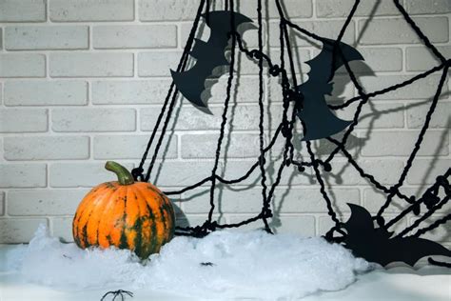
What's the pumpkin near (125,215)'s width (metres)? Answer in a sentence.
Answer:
The estimated width of the pumpkin near (125,215) is 0.21 meters.
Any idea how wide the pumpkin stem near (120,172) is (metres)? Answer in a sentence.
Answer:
The breadth of the pumpkin stem near (120,172) is about 0.03 meters.
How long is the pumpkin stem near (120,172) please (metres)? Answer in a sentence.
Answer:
Judging from the image, the pumpkin stem near (120,172) is about 0.07 meters long.
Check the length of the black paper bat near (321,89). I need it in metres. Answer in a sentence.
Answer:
The span of the black paper bat near (321,89) along its longest direction is 0.22 meters.
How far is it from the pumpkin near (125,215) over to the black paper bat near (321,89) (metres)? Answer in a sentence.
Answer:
The real-world distance between the pumpkin near (125,215) and the black paper bat near (321,89) is approximately 0.52 meters.
